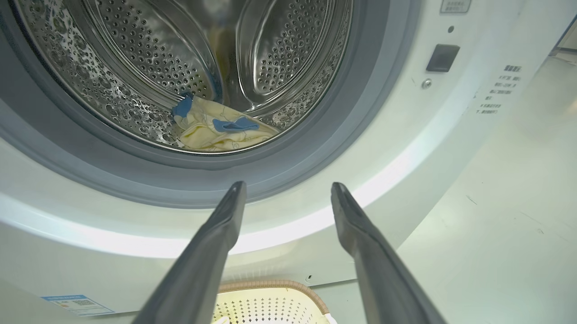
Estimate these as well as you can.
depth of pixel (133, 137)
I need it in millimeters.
around 258 mm
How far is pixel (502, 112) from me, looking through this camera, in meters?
around 0.217 m
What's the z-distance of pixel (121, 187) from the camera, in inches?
around 8.0 in
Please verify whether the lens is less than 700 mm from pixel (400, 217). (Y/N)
Y
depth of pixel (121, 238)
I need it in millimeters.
around 244 mm
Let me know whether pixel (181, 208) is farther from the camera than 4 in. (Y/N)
Y
